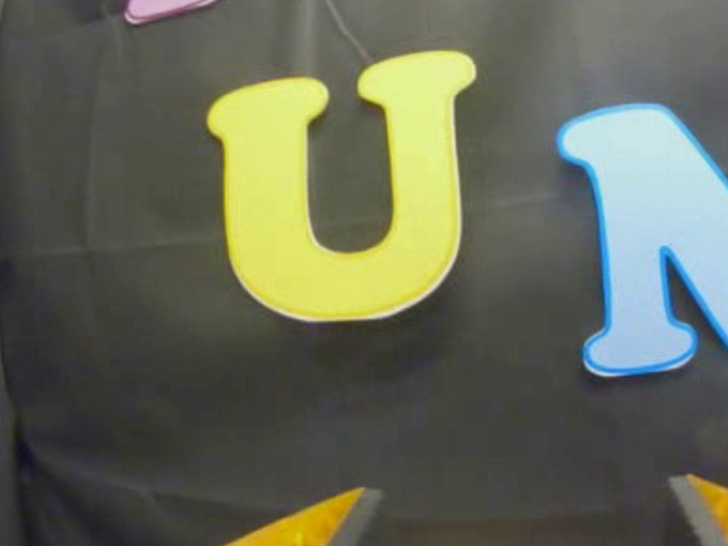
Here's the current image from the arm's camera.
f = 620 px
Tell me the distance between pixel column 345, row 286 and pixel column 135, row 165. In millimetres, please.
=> Roughly 415 mm.
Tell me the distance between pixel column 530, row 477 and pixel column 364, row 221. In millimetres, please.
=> Roughly 427 mm.
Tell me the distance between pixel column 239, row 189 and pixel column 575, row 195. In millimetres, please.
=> Roughly 459 mm.
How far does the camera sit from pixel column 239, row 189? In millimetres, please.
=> Roughly 838 mm.
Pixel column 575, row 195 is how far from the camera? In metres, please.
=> Roughly 0.679 m.
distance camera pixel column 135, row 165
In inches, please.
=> Roughly 35.5 in.
